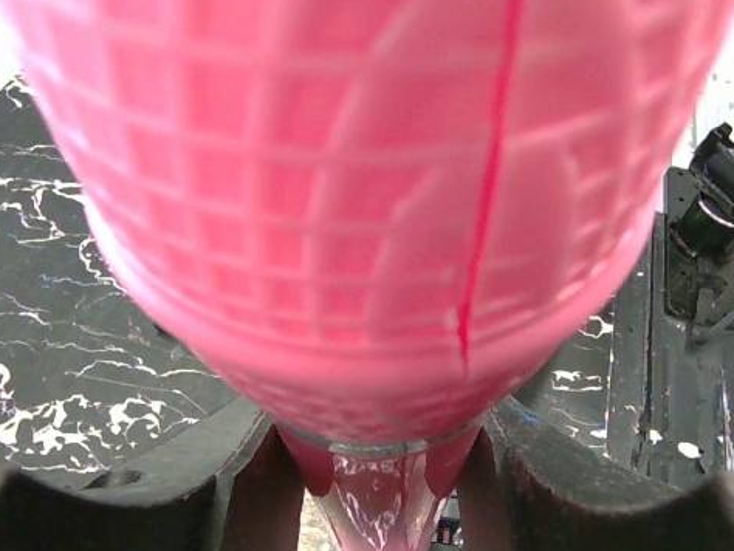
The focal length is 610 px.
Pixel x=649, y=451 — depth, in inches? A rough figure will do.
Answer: 3 in
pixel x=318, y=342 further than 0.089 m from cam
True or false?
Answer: False
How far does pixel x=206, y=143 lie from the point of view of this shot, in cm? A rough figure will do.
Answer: 5 cm
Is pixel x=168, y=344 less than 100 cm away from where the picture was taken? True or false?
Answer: True
